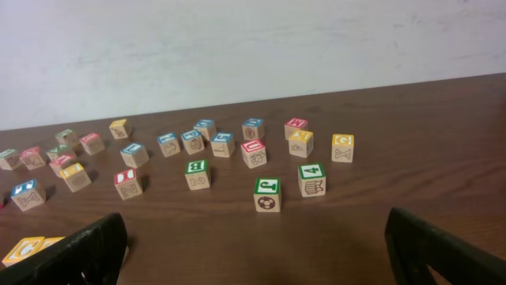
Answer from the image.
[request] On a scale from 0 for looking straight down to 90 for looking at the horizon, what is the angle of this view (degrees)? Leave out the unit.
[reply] 58
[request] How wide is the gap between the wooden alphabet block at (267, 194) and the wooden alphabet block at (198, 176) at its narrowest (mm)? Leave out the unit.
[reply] 77
